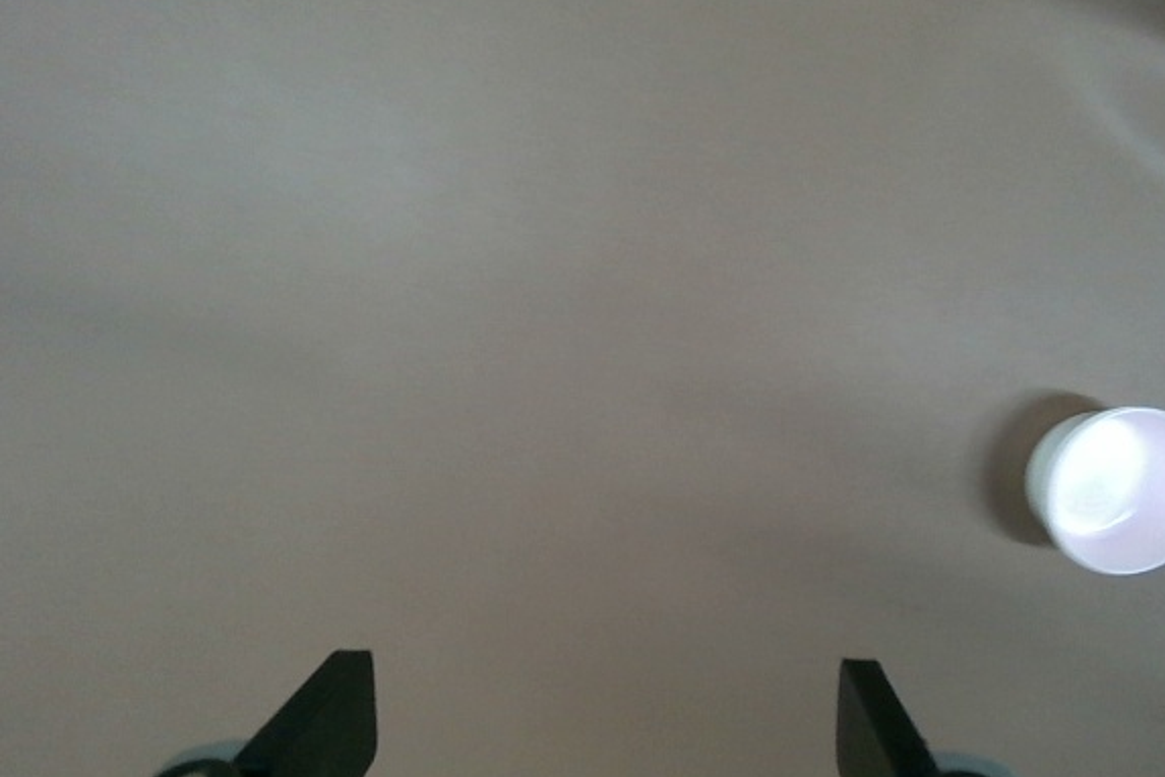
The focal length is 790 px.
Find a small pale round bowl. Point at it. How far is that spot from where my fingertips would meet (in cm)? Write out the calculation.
Where the fingertips would meet: pixel (607, 703), depth: about 16.4 cm
Small pale round bowl: pixel (1123, 483), depth: about 57.8 cm
Forward = object depth - fingertip depth = 57.8 - 16.4 = 41.4 cm
Right of the fingertips: about 35.5 cm
Down from the fingertips: about -0.5 cm
Total distance = sqrt(forward^2 + right^2 + down^2) = sqrt(41.4^2 + 35.5^2 + (-0.5)^2) = 54.5 cm
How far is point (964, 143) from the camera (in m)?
0.555
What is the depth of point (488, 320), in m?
0.552
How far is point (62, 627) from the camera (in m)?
0.566
